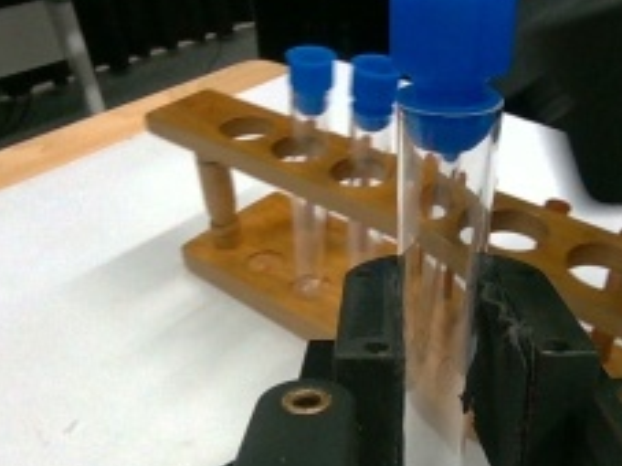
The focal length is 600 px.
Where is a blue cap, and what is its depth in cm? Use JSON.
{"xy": [308, 58], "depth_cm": 20.0}
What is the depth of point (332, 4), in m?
1.245
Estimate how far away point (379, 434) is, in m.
0.078
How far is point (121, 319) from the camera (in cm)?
27.9
